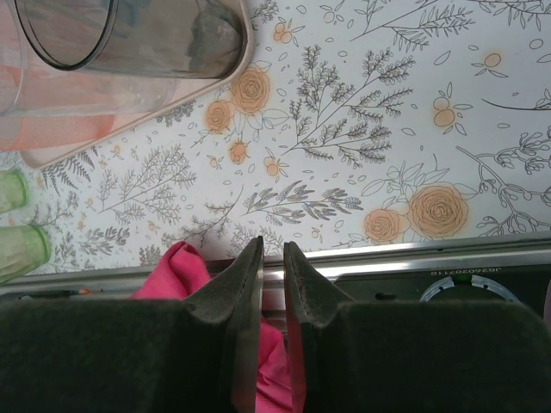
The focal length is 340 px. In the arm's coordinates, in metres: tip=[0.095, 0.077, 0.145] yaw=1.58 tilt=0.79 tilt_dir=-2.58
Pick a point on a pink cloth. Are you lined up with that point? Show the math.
Pink cloth: at (185, 271)
Going straight down, the gripper lands at: (357, 196)
Error right in the picture ≈ -0.146 m
Error up in the picture ≈ -0.077 m
Picture right, in the arm's axes = (cos(yaw), sin(yaw)) = (cos(1.58), sin(1.58)) = (-0.009, 1.000)
Picture up, in the arm's axes = (-sin(yaw), cos(yaw)) = (-1.000, -0.009)
Move = error right · picture right + error up · picture up = -0.146 · (-0.009, 1.000) + (-0.077) · (-1.000, -0.009) = (0.078, -0.145) m
Target = tip + move = (0.095, 0.077) + (0.078, -0.145) = (0.173, -0.068) m
Length of the move = √(0.078² + (-0.145)²) = 0.165 m
Lined up (within 0.02 m)? 0.165 ≥ 0.02, so no
